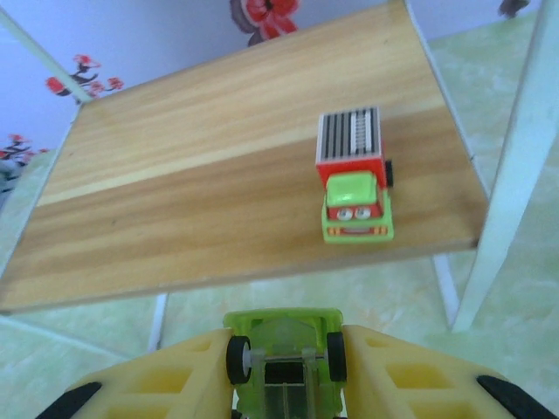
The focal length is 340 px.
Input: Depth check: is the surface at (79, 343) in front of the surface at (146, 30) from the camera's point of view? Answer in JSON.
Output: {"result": true}
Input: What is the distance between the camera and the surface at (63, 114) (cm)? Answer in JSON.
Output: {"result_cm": 55.5}
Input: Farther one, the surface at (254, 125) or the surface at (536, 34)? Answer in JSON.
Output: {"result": "surface at (254, 125)"}
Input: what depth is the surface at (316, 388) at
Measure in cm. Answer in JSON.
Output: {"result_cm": 8.8}
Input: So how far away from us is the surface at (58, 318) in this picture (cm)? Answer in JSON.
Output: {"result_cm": 40.4}
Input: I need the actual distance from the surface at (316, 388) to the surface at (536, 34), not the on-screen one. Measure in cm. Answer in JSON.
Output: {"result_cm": 9.2}
